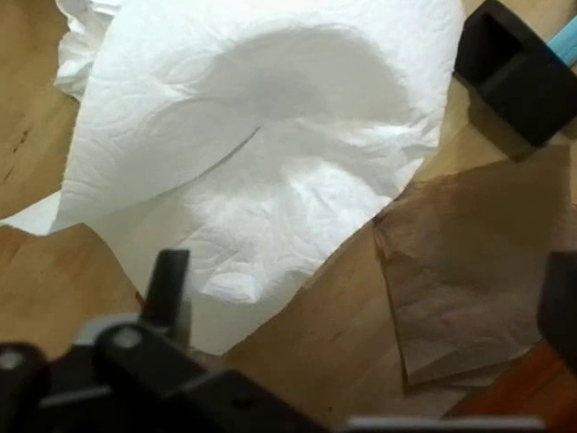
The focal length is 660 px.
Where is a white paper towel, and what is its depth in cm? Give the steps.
Location: (260, 112)
Edges: (104, 37), (399, 192)
Apparent size = √((399 − 104)² + (192 − 37)²) = 333 px
Actual size ≈ 15.9 cm
Distance = focal length × actual size ÷ apparent size = 660 × 15.9 ÷ 333 = 31.5 cm
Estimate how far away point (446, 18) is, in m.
0.32
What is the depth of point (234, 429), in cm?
8.5
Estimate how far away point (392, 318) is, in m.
0.51
